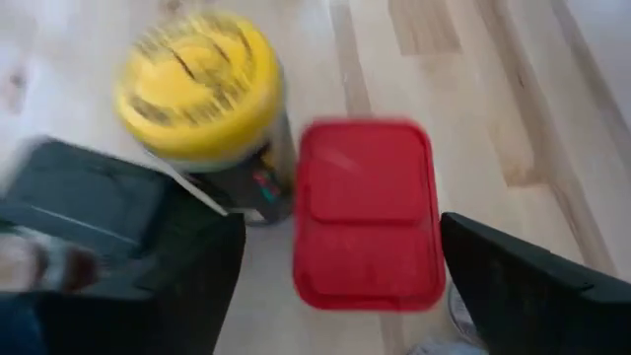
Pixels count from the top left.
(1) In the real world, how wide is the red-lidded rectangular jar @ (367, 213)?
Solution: approx. 46 mm
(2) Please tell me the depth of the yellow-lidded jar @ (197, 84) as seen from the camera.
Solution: approx. 86 mm
